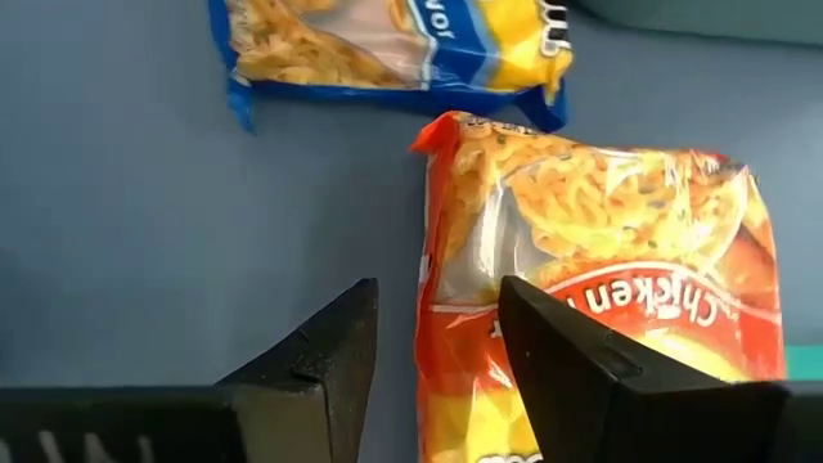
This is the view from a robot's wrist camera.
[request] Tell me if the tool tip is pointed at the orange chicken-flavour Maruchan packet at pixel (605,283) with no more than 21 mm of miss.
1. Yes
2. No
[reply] 2
